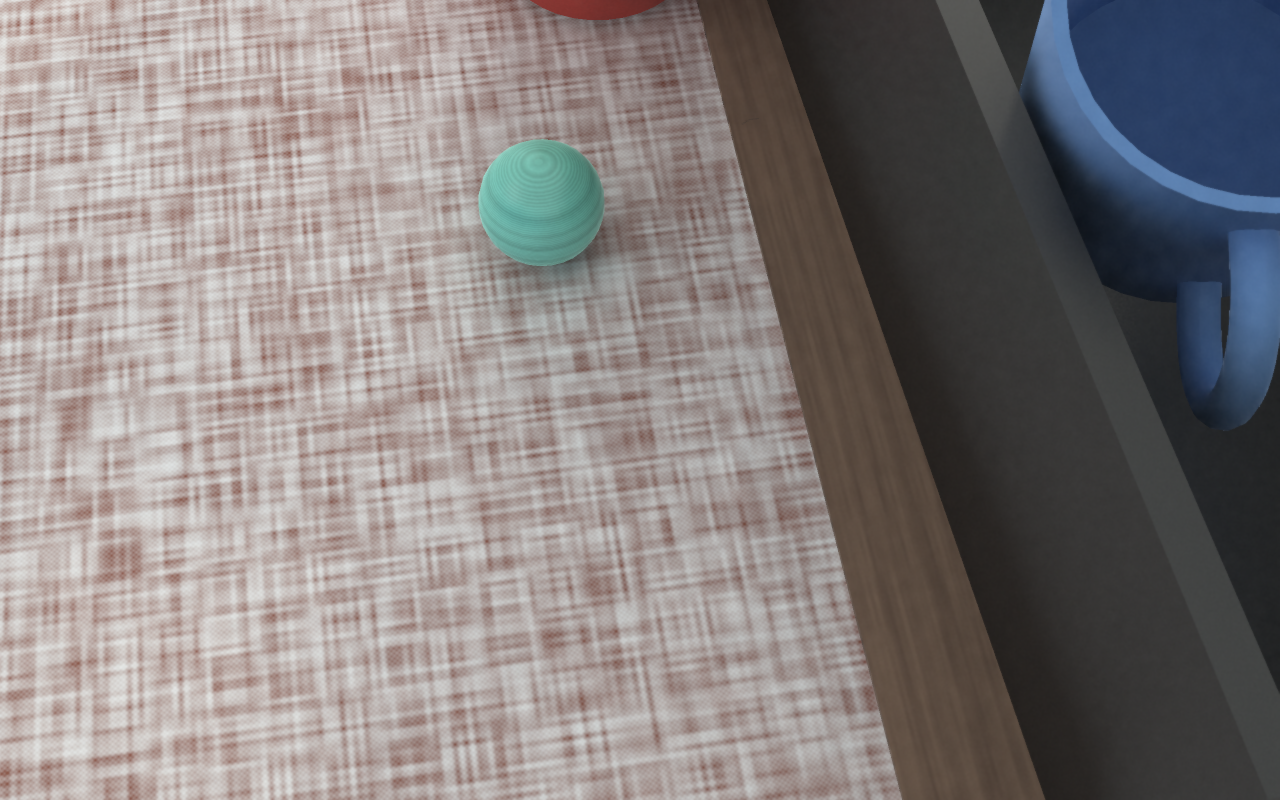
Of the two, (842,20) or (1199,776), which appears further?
(842,20)

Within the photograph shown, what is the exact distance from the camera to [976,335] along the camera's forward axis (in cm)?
41.8

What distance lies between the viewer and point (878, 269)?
494mm

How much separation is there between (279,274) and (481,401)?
0.236ft

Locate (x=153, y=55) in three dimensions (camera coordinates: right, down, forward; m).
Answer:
(-0.147, -0.104, 0.560)

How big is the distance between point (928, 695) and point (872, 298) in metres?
0.117

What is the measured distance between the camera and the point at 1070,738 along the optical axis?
0.403m

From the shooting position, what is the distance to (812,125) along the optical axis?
1.768 ft

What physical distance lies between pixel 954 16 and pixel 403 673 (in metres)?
0.202

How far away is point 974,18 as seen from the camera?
0.400m

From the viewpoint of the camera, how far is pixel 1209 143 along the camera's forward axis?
45.9cm

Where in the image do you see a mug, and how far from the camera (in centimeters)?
(1200, 130), 46.0 centimeters

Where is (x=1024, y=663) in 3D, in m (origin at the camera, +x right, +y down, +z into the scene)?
(0.089, 0.061, 0.427)

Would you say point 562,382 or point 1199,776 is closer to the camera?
point 1199,776

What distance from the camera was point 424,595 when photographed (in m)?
0.461

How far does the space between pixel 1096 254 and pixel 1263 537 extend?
0.291 feet

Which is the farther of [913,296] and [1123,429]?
[913,296]

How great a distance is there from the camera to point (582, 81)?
1.816 ft
